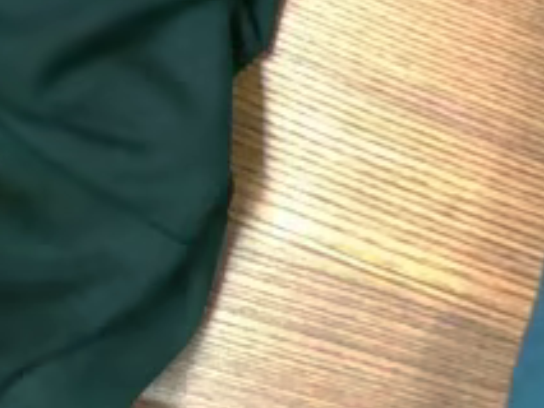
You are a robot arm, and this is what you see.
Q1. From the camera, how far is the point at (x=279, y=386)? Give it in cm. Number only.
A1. 24.2

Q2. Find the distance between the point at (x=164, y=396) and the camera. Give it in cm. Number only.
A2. 24.6

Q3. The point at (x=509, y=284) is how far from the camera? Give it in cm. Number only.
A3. 23.5

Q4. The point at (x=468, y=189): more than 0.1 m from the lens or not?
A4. Yes

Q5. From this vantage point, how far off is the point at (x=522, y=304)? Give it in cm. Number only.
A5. 23.4

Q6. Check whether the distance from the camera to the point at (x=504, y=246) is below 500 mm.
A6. Yes

